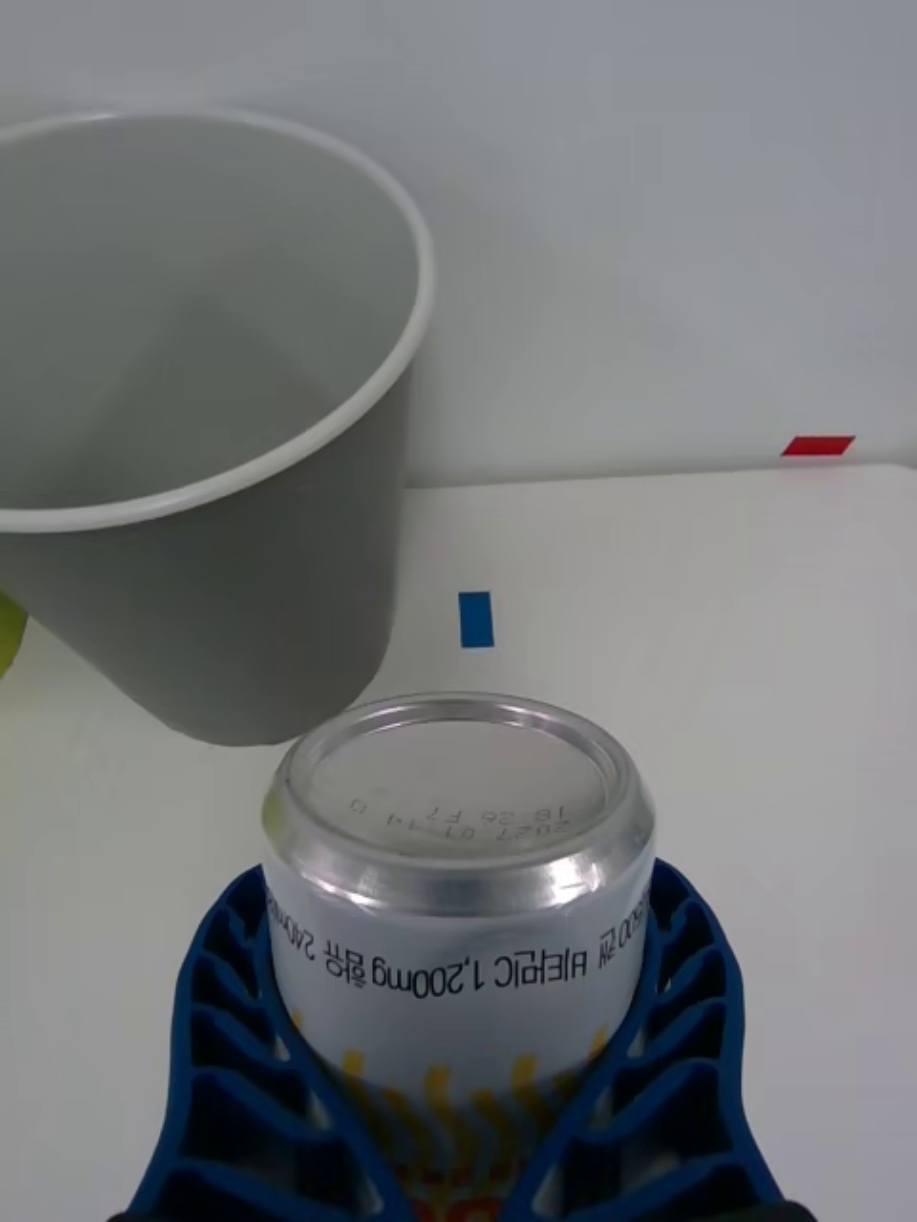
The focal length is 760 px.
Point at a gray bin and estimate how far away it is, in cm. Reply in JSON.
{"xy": [190, 440], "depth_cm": 42.0}
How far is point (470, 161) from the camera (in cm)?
32.2
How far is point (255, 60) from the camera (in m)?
0.282
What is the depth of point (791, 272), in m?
0.385
